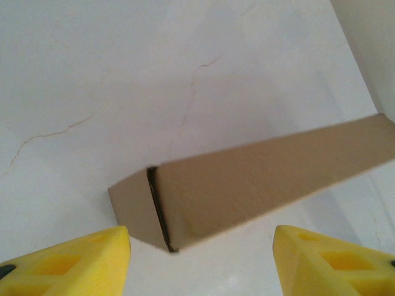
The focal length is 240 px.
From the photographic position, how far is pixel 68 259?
7.3cm

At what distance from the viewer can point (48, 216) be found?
0.793 feet

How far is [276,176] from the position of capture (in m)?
0.158

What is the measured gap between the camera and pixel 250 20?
1.487 ft

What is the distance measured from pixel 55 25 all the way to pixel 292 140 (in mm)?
302

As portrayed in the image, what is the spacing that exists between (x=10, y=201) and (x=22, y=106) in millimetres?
98

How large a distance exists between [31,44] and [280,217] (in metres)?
0.402

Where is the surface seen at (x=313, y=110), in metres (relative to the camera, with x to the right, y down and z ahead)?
(0.226, -0.072, 0.472)

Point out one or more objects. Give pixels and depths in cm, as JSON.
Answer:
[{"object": "box", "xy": [259, 179], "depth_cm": 15.2}]

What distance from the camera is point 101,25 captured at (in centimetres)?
31.7

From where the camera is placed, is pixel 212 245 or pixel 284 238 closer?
pixel 284 238

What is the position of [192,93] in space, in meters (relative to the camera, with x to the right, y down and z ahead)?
(-0.008, -0.079, 0.355)

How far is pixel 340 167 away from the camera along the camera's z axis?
18.8cm

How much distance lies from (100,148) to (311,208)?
344mm

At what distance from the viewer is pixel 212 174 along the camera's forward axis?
142 mm

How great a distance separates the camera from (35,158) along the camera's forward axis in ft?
0.816

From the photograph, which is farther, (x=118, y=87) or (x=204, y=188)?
(x=118, y=87)

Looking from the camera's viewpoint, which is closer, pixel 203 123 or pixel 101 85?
pixel 101 85
